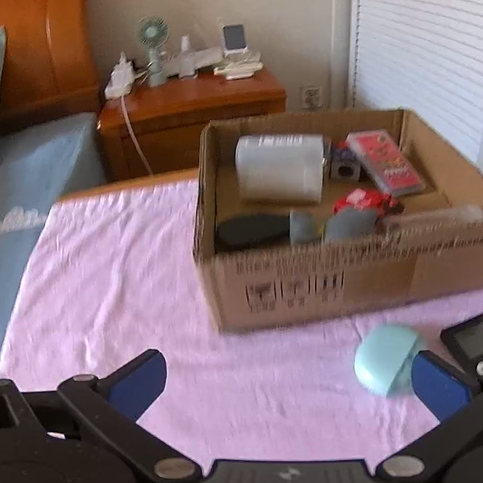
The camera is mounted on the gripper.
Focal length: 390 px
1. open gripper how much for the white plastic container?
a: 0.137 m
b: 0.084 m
b
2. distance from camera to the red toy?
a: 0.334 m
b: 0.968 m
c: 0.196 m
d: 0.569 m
a
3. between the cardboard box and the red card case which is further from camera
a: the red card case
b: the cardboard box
a
